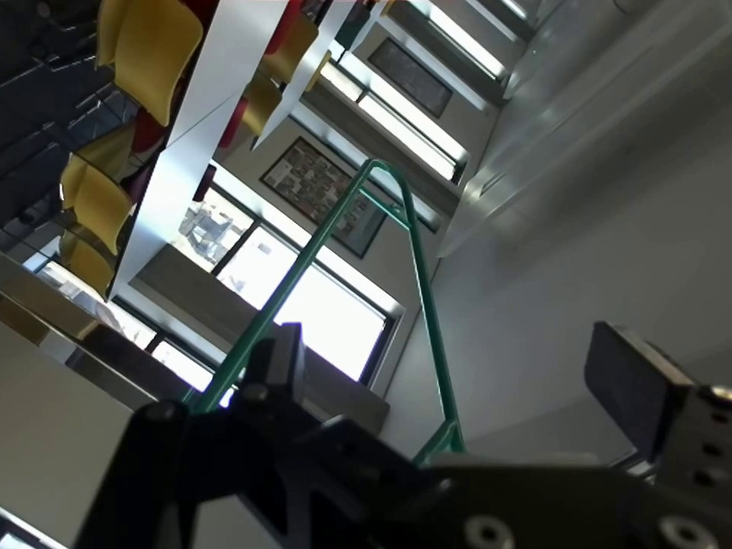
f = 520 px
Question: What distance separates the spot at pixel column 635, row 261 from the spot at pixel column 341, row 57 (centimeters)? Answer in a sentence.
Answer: The distance separating the spot at pixel column 635, row 261 and the spot at pixel column 341, row 57 is roughly 484.9 centimeters.

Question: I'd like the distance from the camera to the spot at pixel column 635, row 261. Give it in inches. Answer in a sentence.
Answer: The estimated depth of the spot at pixel column 635, row 261 from the camera is 106.7 inches.

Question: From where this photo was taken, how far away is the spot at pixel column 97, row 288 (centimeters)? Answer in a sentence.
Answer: The z-distance from the camera to the spot at pixel column 97, row 288 is 289.5 centimeters.

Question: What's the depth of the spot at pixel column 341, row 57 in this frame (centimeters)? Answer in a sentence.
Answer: Seen from the camera, the spot at pixel column 341, row 57 lies at a depth of 644.0 centimeters.

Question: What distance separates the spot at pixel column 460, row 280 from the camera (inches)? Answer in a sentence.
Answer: The depth of the spot at pixel column 460, row 280 is 185.2 inches.

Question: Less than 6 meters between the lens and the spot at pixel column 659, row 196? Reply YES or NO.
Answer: YES

